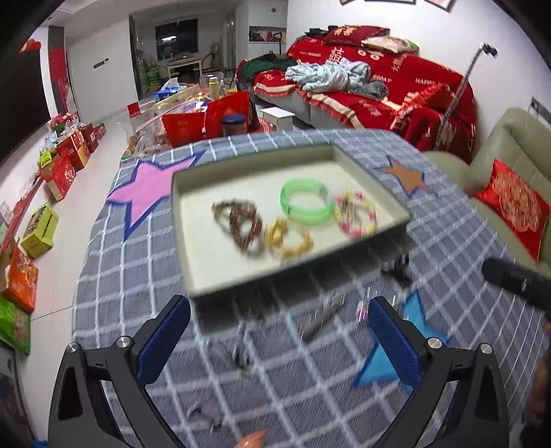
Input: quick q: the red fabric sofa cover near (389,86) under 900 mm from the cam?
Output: no
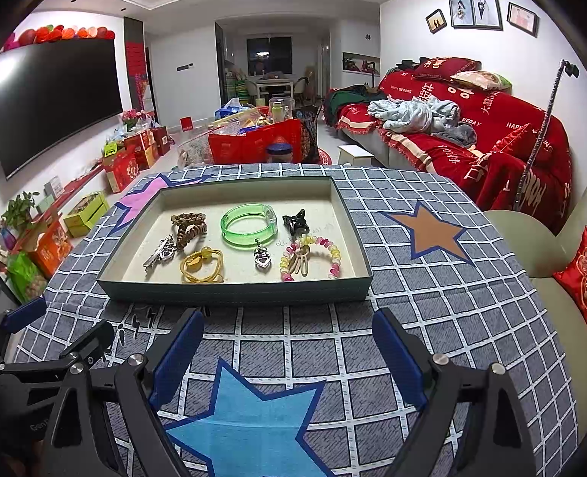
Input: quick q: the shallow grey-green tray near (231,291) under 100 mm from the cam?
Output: no
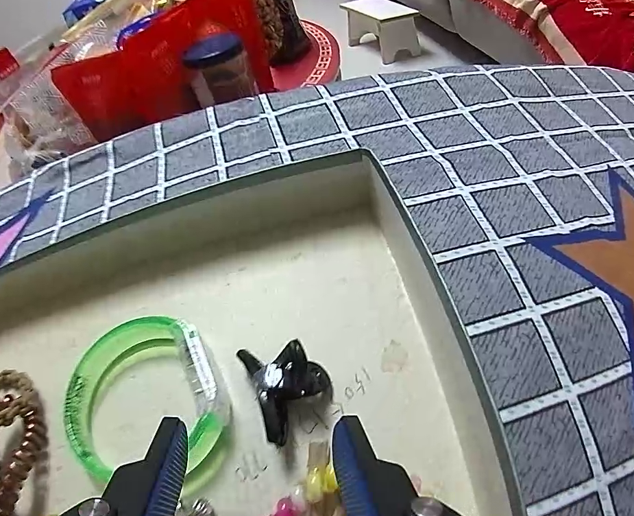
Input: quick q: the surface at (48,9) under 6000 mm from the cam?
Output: yes
